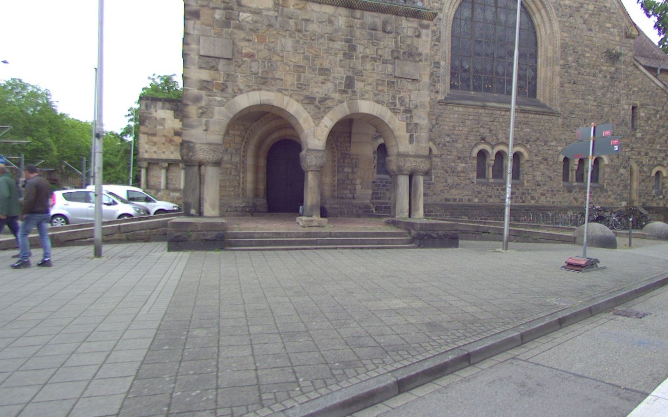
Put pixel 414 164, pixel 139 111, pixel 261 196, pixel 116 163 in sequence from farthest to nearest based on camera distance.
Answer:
pixel 116 163
pixel 139 111
pixel 261 196
pixel 414 164

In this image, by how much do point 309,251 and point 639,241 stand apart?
13329 millimetres

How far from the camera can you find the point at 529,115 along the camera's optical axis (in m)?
22.3

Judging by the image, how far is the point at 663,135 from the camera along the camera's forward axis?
2577cm

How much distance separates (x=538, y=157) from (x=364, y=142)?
10205mm

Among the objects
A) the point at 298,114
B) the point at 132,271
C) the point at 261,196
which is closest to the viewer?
the point at 132,271

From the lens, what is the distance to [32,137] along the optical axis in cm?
7977

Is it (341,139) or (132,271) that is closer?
(132,271)

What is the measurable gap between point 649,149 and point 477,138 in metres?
12.5

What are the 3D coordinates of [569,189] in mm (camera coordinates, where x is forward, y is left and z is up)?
(22977, -12629, 998)

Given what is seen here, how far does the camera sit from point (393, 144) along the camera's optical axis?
13352mm

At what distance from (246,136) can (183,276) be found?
1060 cm

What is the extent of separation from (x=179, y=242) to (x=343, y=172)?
365 inches

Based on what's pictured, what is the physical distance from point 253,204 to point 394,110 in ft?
23.2

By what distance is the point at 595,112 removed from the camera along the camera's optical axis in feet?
76.3

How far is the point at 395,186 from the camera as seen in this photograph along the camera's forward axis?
13680 millimetres

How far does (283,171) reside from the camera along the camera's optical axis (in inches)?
732

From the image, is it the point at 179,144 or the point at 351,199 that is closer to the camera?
the point at 179,144

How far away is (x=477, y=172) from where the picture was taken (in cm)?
2170

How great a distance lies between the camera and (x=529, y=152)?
73.1ft

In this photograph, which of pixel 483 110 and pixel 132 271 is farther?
pixel 483 110

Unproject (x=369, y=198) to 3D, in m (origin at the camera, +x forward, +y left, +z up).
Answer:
(18.49, -1.49, 0.42)

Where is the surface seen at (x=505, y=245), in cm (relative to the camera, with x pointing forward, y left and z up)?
(1167, -461, -95)
